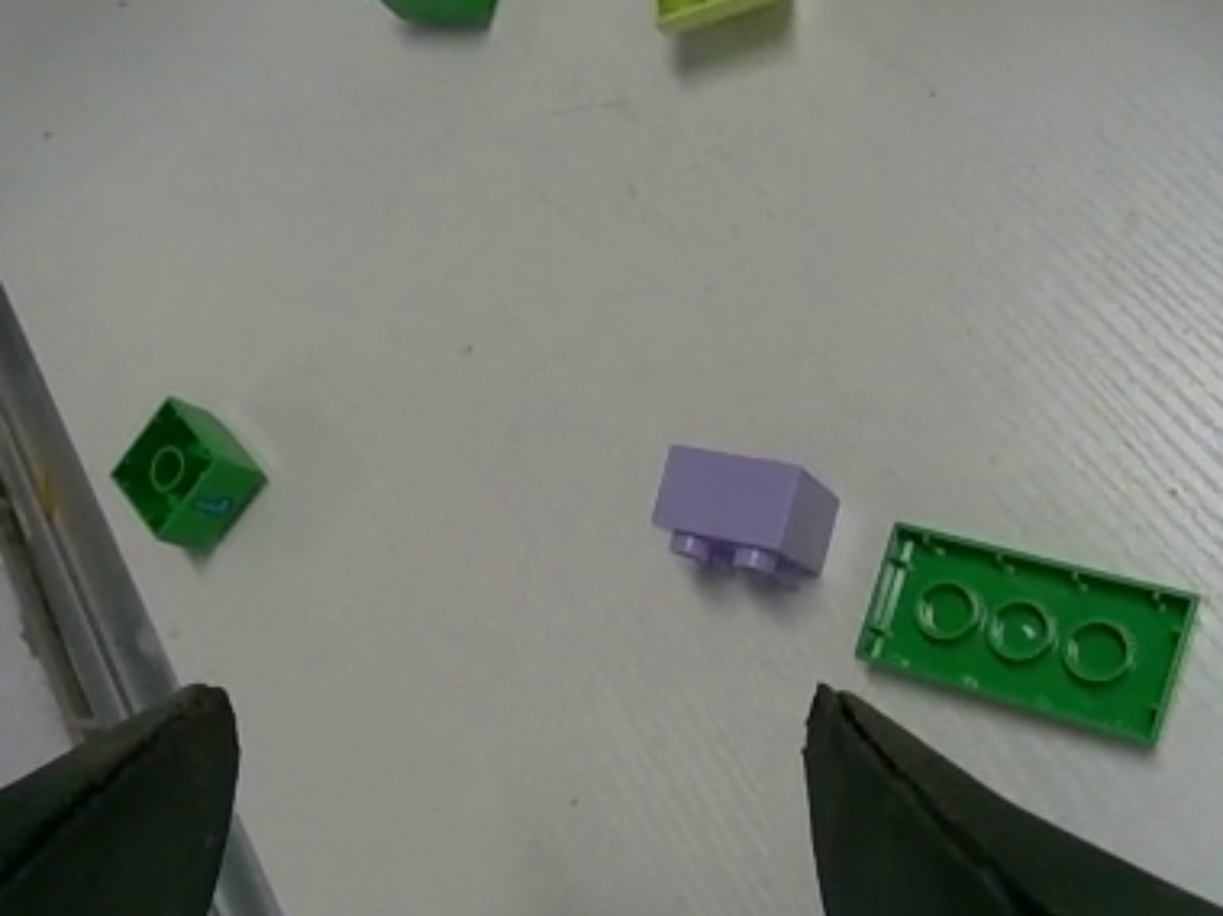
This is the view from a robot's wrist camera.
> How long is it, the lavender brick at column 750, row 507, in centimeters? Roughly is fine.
4 centimeters
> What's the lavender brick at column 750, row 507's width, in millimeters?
25 millimeters
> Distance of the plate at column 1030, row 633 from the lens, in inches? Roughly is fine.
10 inches
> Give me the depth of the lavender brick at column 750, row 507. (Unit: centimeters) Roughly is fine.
28 centimeters
